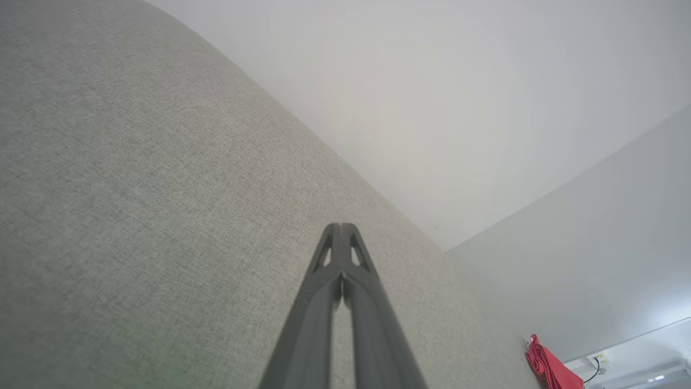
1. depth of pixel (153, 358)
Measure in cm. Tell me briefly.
Estimated at 13.0 centimeters.
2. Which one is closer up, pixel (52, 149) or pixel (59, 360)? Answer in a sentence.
It looks like pixel (59, 360) is nearer.
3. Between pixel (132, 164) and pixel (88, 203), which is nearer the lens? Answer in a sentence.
Pixel (88, 203) is in front.
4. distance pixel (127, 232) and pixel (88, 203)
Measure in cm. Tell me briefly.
Roughly 2.8 centimeters in a straight line.
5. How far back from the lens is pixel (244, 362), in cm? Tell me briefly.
Close to 15.6 centimeters.
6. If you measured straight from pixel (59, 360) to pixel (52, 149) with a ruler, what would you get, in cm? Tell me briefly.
12.4 centimeters
